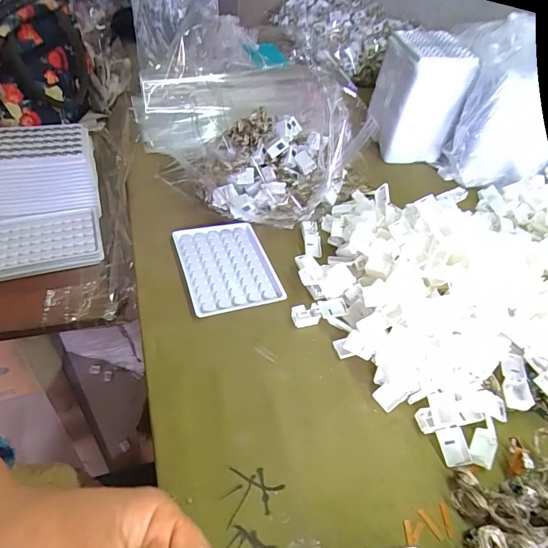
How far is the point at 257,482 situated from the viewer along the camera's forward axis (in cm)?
28.8

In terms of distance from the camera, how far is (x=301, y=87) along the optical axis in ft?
2.539

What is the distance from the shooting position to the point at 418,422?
330 millimetres

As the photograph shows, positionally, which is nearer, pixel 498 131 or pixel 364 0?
pixel 498 131

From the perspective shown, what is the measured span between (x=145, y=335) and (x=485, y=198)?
49.9 cm

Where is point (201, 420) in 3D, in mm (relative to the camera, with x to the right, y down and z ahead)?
(-57, 115, 313)

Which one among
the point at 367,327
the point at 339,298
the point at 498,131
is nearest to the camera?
the point at 367,327

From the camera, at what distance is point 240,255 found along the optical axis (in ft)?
1.460

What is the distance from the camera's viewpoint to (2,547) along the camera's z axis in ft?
0.598

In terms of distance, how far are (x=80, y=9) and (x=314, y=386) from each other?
2.734ft

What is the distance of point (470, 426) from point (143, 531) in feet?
0.859

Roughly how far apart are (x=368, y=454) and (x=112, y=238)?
1.242 ft

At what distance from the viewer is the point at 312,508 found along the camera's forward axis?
281mm

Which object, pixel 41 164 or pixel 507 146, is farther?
pixel 507 146

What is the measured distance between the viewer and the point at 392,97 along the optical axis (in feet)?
2.063

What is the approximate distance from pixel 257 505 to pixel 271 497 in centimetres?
1.1

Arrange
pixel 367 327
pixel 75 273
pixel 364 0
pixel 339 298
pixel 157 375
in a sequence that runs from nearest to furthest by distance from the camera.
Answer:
pixel 157 375 < pixel 367 327 < pixel 339 298 < pixel 75 273 < pixel 364 0

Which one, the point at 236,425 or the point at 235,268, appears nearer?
the point at 236,425

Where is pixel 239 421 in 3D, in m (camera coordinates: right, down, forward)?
(-0.027, 0.116, 0.315)

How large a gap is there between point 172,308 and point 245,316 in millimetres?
71

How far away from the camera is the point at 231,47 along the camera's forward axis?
79.9cm

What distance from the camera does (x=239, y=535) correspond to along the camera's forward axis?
26.5 centimetres

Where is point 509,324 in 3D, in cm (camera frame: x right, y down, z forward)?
(21.5, 4.6, 36.4)
